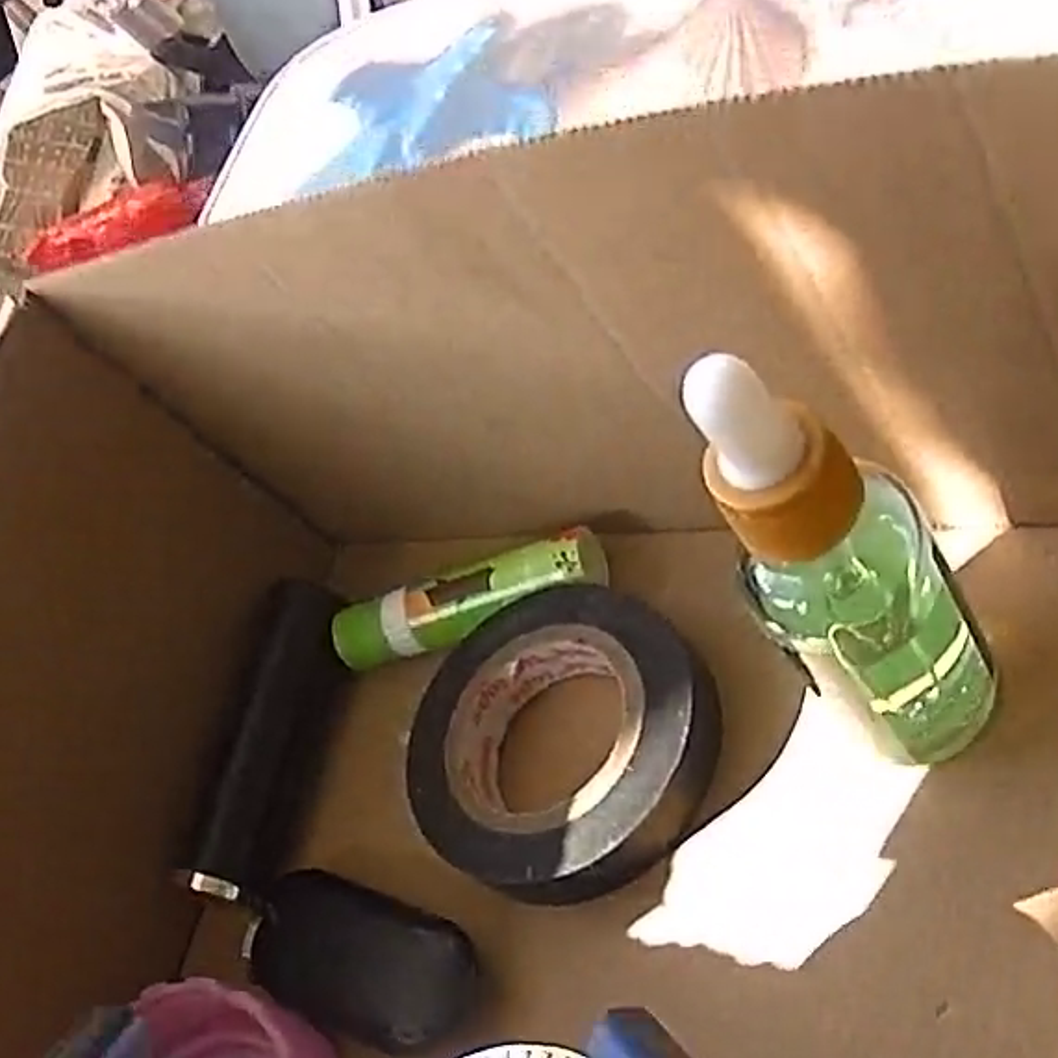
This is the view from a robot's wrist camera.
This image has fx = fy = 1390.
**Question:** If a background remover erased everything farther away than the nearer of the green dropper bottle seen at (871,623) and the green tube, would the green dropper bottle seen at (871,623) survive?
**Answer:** Yes

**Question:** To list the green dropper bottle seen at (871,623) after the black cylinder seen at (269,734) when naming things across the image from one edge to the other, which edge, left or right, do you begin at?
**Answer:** Left

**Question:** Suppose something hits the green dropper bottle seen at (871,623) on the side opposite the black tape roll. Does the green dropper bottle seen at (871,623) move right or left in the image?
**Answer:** Left

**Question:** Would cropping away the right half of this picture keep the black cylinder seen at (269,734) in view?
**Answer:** Yes

